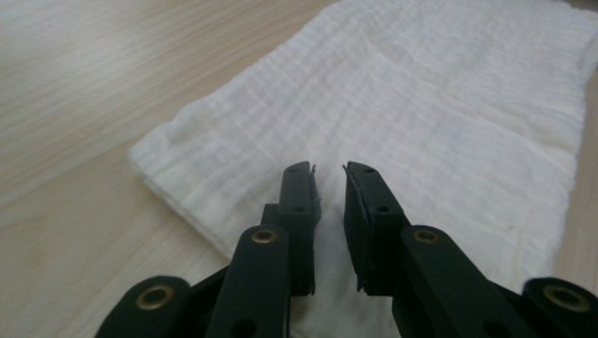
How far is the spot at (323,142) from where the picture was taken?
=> approx. 11.7 centimetres
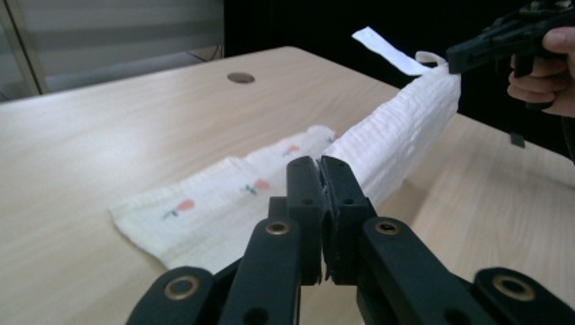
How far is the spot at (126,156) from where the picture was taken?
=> approx. 31.3 centimetres
